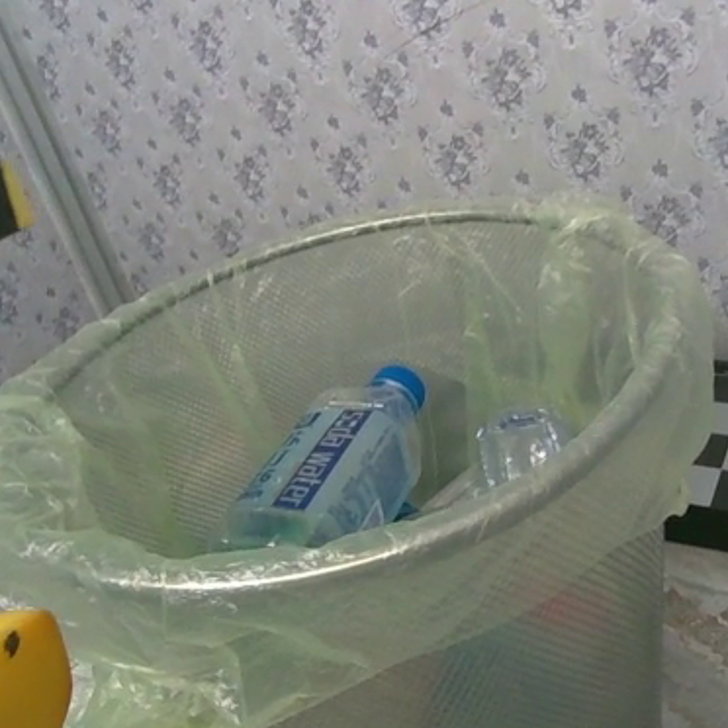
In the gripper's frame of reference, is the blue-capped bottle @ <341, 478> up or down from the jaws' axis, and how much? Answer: Shift 12.2 cm down.
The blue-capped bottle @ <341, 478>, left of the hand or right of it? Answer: Left, judging by the image.
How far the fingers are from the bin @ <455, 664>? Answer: Looks like 14.7 cm.
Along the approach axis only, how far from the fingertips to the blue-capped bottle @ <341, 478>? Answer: The blue-capped bottle @ <341, 478> is 21.3 cm ahead.
